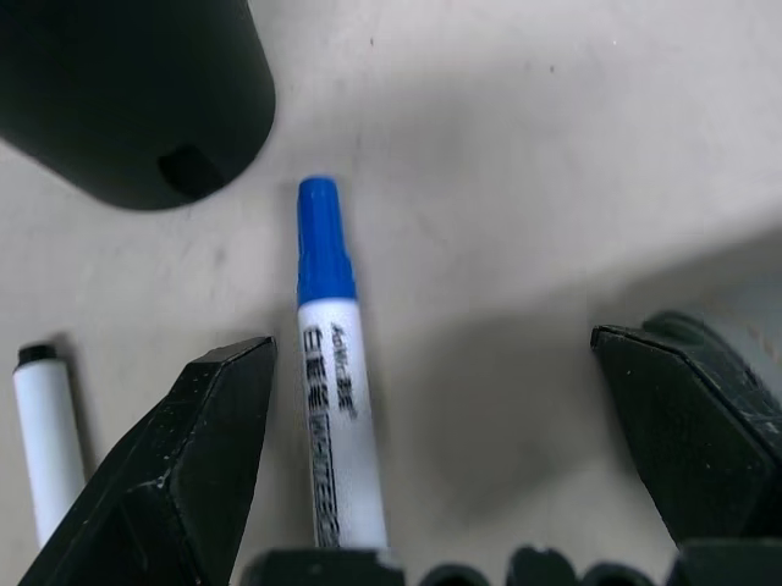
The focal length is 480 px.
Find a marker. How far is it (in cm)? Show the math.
Location: (346, 476)
Edge pixels: (303, 367), (365, 360)
Apparent size = sqrt((365 - 303)^2 + (367 - 360)^2) = 62 px
Actual size ≈ 1.2 cm
Distance = focal length * actual size / apparent size = 480 * 1.2 / 62 = 9.3 cm
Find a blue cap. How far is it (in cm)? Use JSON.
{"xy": [324, 261], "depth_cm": 10.1}
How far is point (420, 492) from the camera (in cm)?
9.5
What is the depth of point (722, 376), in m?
0.069
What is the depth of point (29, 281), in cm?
11.3
